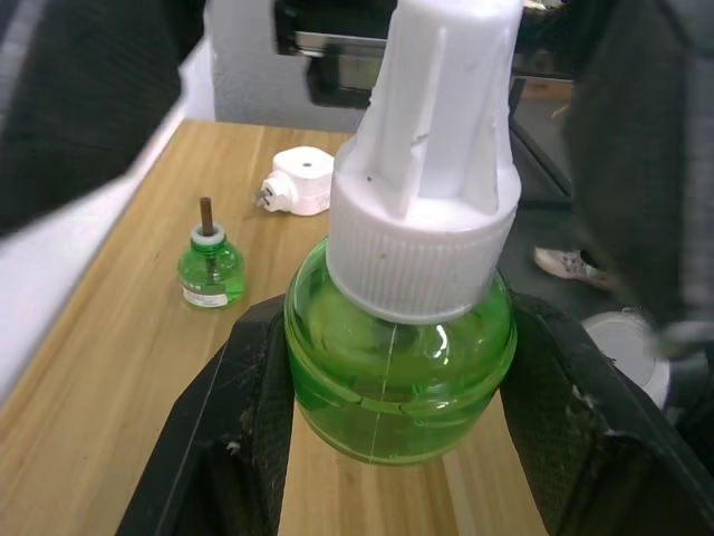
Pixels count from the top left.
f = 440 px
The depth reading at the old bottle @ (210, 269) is 11.0 inches.
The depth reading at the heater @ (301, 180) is 14.8 inches.
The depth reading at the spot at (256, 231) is 14.7 inches.
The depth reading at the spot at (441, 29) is 1.9 inches.
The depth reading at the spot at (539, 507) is 2.7 inches.
